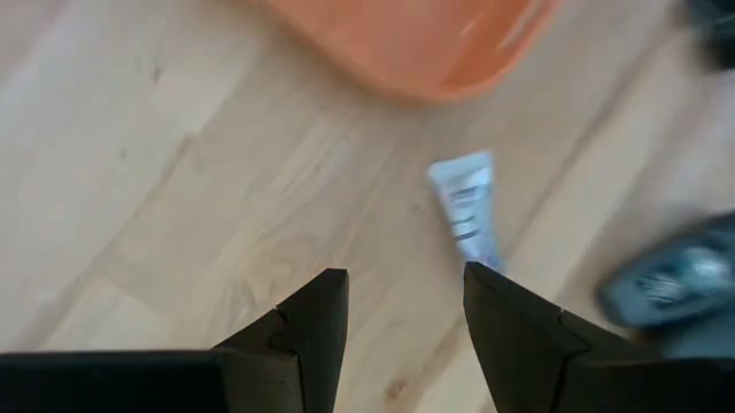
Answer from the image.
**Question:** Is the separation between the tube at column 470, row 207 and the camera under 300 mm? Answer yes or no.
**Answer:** Yes

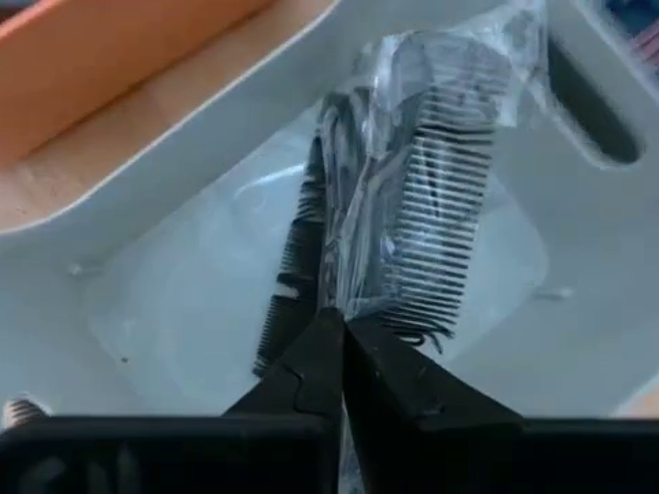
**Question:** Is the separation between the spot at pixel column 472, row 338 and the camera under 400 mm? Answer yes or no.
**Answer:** Yes

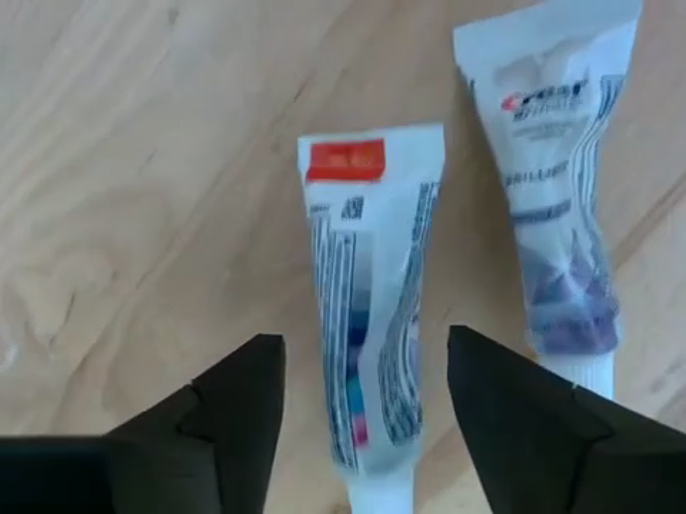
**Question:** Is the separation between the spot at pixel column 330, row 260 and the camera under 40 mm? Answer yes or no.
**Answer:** No

